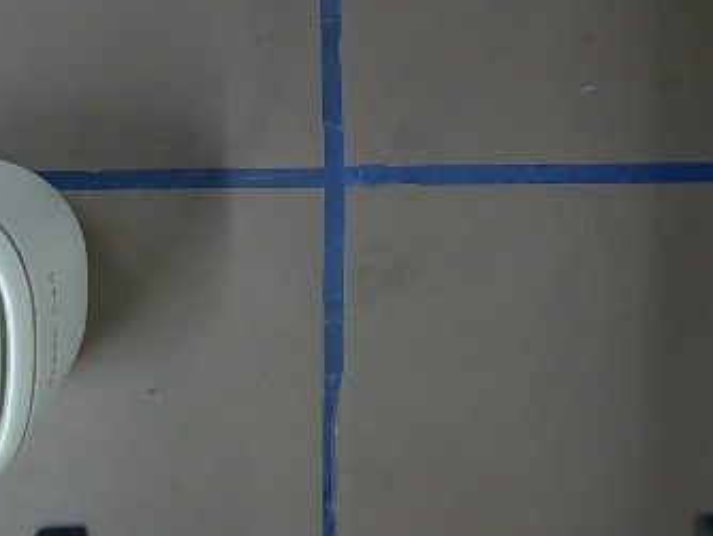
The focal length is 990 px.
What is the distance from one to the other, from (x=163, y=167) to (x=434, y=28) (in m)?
0.149

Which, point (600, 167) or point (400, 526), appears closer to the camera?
point (600, 167)

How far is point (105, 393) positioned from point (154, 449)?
1.51 inches

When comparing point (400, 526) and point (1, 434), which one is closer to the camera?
point (1, 434)

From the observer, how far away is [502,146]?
0.485 metres

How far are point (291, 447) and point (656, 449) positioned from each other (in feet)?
0.614

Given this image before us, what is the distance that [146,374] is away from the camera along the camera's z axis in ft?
1.654

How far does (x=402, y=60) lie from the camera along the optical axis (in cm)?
47.4

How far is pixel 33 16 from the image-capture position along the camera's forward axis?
0.463 m

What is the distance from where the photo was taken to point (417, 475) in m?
0.521

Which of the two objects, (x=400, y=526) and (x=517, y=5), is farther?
(x=400, y=526)

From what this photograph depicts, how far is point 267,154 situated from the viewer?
1.581 feet

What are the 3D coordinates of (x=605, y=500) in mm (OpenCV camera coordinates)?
(128, 119, 527)

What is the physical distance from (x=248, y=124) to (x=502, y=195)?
0.130m

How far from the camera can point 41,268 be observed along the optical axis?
393 mm

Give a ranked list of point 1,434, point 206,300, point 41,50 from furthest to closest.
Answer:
point 206,300
point 41,50
point 1,434

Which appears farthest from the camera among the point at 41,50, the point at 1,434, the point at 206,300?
the point at 206,300

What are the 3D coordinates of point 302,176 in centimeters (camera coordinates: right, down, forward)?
(-2.7, -4.5, 48.5)

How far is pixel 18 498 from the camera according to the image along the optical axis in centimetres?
51.6

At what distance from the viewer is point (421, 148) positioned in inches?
19.05

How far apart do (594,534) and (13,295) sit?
32.8 centimetres

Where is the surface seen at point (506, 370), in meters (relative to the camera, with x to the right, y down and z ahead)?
(0.076, 0.051, 0.510)

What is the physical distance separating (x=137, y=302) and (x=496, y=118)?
0.658 feet
